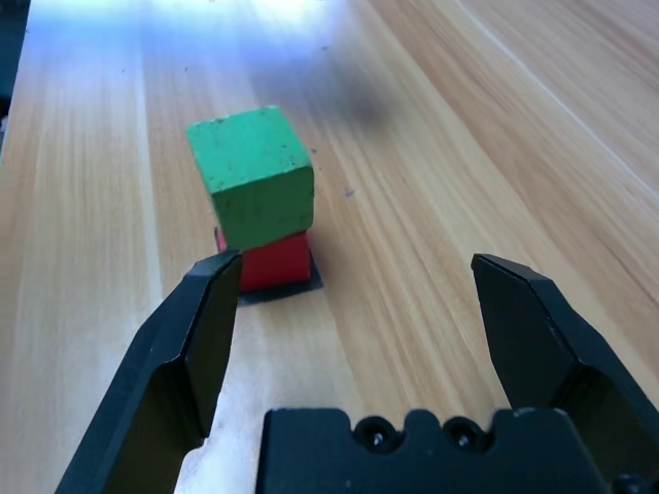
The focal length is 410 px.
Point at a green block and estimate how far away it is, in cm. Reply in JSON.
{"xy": [250, 154], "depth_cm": 15.5}
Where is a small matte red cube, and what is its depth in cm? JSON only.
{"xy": [273, 265], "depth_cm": 19.5}
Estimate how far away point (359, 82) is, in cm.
31.7
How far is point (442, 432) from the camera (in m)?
0.059
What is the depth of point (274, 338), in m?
0.195
